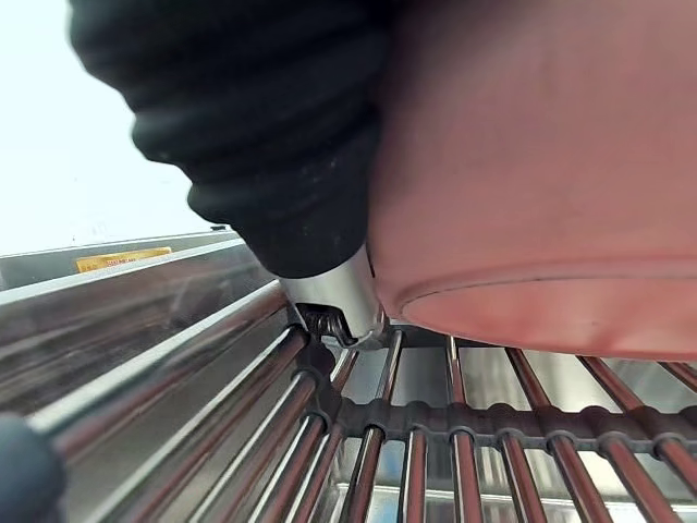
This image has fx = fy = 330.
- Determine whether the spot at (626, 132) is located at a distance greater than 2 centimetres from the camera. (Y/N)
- Y
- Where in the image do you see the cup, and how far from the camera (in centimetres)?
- (543, 163), 7 centimetres
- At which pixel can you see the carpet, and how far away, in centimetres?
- I don't see any carpet in this image.
